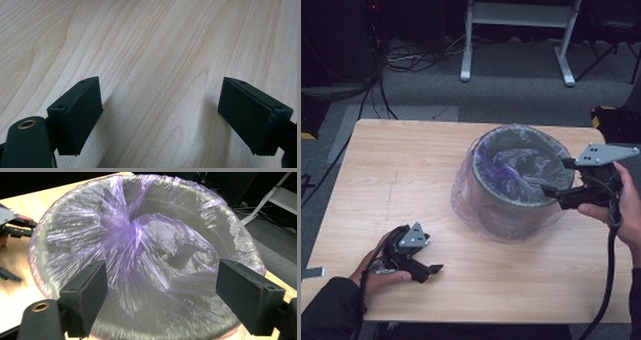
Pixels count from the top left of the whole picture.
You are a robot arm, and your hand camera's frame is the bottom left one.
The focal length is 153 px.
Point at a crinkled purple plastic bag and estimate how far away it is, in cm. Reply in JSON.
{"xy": [147, 252], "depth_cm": 16.4}
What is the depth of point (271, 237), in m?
1.565
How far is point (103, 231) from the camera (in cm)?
15.6
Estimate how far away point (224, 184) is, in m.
1.706
